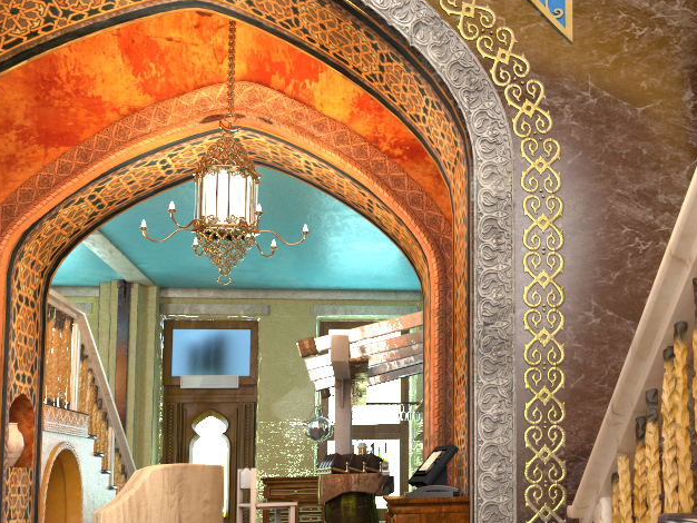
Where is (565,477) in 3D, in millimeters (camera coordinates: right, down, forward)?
(1229, 1233, 5250)

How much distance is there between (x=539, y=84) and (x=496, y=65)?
28cm

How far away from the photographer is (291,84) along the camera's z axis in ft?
29.6

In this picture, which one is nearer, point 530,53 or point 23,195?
point 530,53

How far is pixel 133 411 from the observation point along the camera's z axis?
620 inches

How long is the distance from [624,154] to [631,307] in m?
0.95

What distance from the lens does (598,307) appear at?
5.48m

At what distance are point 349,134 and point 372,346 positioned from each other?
3040mm

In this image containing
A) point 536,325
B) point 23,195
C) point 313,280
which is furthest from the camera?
point 313,280

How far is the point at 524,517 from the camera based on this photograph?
521cm

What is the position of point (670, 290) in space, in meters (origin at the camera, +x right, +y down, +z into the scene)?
(1.11, 0.09, 3.19)

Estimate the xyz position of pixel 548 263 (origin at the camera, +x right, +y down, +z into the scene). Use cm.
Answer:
(115, 0, 554)

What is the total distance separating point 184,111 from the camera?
9.04 metres

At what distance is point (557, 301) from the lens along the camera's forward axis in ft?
18.0

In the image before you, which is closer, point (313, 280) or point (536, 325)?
point (536, 325)

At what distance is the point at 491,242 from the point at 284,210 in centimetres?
680

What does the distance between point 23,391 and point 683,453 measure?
730 cm

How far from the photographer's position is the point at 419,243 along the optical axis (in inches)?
353

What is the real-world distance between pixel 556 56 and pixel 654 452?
3.09m

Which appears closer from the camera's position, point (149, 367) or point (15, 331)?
point (15, 331)

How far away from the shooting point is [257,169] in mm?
10598

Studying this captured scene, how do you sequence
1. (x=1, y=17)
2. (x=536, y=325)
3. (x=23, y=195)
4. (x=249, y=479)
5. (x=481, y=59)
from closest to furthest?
(x=536, y=325)
(x=481, y=59)
(x=1, y=17)
(x=23, y=195)
(x=249, y=479)

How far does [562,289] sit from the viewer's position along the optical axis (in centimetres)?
550
